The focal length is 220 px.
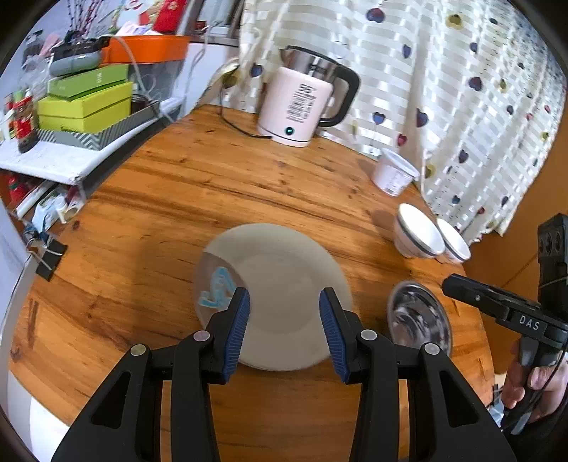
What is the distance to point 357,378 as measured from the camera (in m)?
0.06

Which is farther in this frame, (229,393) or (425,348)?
(229,393)

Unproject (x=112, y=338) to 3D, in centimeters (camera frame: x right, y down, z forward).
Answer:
(-15.0, 8.9, 13.4)

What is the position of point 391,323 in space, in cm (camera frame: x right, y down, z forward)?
(11.5, 8.9, 19.6)

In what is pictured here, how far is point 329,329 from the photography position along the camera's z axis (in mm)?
94

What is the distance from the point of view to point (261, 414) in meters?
0.14

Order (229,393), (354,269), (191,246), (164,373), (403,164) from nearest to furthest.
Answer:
(164,373) < (229,393) < (191,246) < (354,269) < (403,164)

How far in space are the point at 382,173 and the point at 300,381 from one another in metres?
0.49

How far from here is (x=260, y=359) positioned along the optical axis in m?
0.15

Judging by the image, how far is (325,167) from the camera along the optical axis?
0.47m

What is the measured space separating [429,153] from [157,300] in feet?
2.58

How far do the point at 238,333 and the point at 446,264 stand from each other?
0.51 metres

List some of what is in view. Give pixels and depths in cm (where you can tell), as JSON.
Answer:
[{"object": "plates", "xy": [284, 284], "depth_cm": 21.3}, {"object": "shelf", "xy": [53, 160]}, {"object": "steel bowl", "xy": [419, 316], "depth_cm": 25.2}, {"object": "round wooden table", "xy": [249, 185], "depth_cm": 33.3}, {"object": "curtain", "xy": [444, 89]}]

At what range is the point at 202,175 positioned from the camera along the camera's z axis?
1.027 feet

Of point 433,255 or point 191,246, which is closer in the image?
point 191,246

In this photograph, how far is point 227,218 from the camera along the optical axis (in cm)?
27.2

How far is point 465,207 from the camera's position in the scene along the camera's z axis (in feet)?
2.55

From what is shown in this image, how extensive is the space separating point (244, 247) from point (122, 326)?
0.15 meters
